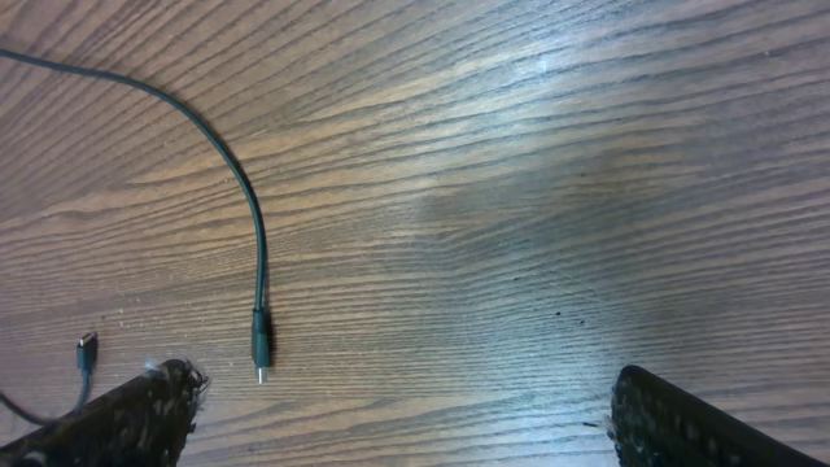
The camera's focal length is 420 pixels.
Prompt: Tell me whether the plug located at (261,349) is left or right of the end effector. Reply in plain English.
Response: With respect to the fingers, the plug located at (261,349) is located on the left.

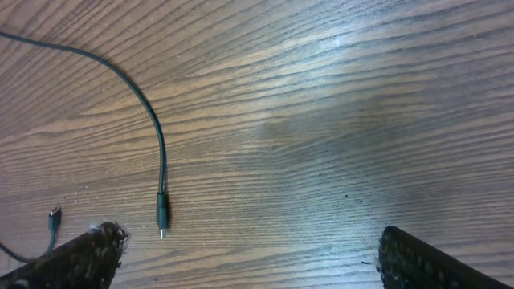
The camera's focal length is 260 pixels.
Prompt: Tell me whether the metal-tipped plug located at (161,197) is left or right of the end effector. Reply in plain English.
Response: With respect to the fingers, the metal-tipped plug located at (161,197) is located on the left.

